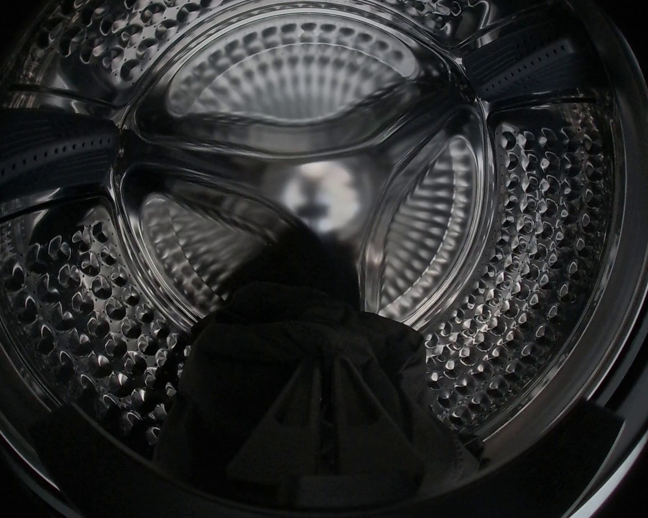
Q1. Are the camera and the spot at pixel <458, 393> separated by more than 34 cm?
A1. no

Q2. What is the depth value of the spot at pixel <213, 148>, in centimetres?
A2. 14.3 cm

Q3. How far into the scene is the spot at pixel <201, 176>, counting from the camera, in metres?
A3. 0.153 m

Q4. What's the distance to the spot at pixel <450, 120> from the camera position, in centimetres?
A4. 16.8 cm

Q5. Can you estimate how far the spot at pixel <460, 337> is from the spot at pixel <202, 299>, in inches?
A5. 14.3 in

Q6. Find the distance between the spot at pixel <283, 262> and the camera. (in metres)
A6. 0.187 m

